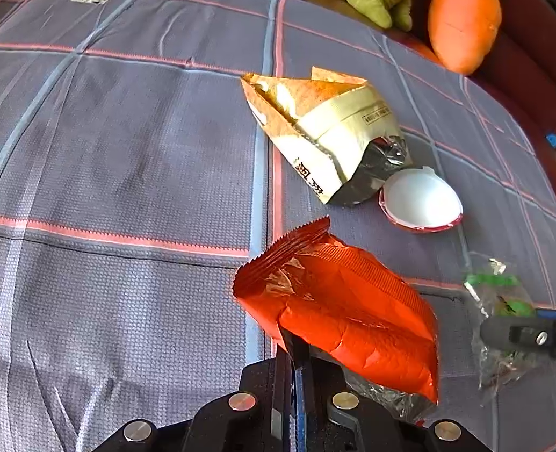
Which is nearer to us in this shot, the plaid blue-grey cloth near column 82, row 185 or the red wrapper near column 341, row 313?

The red wrapper

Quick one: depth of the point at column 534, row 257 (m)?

~0.296 m

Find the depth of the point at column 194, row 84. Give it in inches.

~9.1 in

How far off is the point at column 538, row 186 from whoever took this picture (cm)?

~41.1 cm

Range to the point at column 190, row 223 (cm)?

~17.2 cm

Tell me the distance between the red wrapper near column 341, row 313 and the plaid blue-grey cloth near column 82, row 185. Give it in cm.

~15.0 cm

